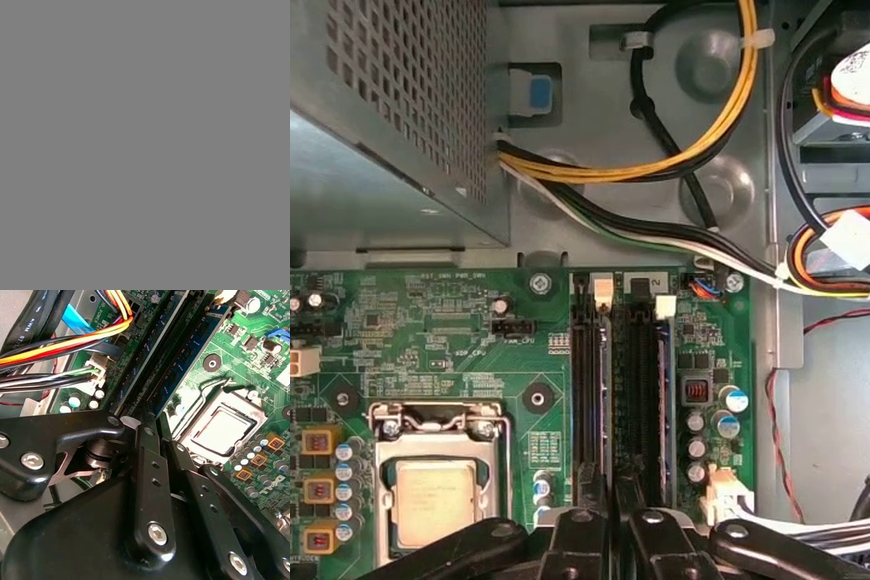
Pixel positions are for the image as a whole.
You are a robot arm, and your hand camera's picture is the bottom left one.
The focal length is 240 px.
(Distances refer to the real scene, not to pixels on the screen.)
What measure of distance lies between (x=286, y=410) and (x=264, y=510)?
0.369 ft

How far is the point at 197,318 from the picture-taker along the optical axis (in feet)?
0.451

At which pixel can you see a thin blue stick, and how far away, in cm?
[195, 347], 13.3 cm

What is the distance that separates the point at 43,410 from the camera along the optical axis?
0.179 meters

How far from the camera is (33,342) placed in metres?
0.100

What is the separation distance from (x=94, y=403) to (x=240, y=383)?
10.1 centimetres

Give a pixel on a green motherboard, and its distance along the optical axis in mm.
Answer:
[253,344], 152 mm

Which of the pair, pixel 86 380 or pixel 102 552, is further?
pixel 86 380

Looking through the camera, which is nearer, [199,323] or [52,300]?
[52,300]

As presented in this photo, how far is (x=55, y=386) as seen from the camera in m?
0.116

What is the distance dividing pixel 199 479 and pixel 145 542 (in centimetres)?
4.7

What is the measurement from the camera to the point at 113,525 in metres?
0.071

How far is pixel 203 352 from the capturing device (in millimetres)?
155

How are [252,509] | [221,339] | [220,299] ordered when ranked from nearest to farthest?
[252,509], [220,299], [221,339]

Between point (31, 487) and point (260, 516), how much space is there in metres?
0.089

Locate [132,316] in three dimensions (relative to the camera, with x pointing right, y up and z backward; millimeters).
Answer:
(-6, 59, -117)

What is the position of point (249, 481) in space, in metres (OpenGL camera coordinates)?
(0.094, -0.042, -0.221)

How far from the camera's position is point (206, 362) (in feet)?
0.518

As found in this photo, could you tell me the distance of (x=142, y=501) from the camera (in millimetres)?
75
